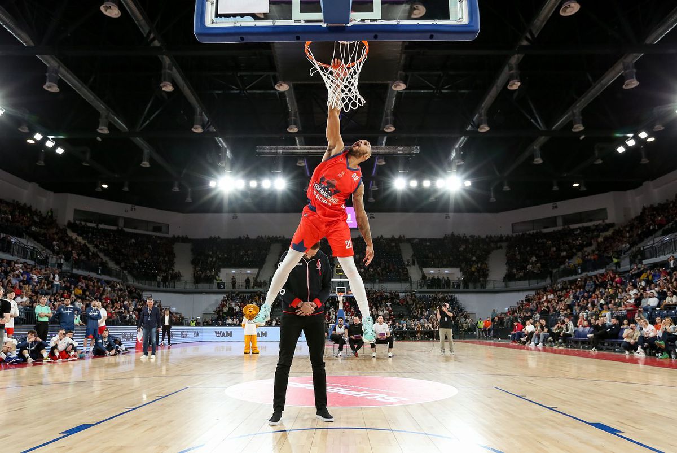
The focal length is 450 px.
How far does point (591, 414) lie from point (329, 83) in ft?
16.0

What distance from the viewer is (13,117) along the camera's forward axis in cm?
1770

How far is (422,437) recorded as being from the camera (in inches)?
165

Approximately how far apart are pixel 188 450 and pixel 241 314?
27894 millimetres

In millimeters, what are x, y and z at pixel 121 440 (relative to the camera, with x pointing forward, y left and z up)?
(4074, 1953, -1923)

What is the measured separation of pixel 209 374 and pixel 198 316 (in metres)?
26.7

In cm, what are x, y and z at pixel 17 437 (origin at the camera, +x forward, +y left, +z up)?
(416, 295, -194)

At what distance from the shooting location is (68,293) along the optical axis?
2075 cm

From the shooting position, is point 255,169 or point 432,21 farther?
point 255,169

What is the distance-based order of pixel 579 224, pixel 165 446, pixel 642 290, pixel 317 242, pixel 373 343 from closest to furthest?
pixel 165 446 < pixel 317 242 < pixel 373 343 < pixel 642 290 < pixel 579 224

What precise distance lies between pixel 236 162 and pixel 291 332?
18.2 meters

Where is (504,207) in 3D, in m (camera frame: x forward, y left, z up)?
(36.81, -13.47, 1.54)

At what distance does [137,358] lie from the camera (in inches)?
547

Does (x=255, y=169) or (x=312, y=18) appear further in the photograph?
(x=255, y=169)

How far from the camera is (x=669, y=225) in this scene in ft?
74.3

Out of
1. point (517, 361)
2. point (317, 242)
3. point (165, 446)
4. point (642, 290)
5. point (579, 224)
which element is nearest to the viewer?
point (165, 446)

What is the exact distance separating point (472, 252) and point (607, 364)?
25541mm

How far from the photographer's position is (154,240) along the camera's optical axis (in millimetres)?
35594

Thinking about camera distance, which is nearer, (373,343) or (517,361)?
(517,361)

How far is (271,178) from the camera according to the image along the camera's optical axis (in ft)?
86.6

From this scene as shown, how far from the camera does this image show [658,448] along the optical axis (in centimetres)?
379

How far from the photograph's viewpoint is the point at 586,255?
29578 millimetres

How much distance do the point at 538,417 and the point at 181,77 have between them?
1329 centimetres
